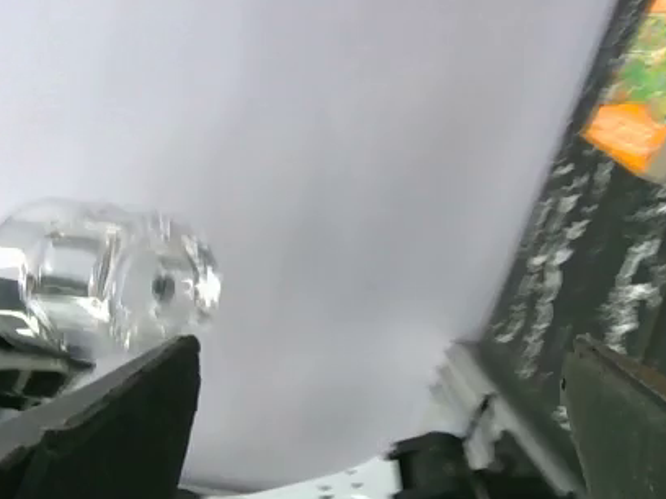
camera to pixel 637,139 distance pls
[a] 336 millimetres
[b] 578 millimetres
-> b
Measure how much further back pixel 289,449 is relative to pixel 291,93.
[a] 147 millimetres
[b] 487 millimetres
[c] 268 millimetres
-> a
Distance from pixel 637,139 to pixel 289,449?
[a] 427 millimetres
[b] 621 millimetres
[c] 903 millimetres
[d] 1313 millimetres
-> b
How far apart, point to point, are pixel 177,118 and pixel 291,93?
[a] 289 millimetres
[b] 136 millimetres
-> b
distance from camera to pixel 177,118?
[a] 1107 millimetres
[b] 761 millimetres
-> b
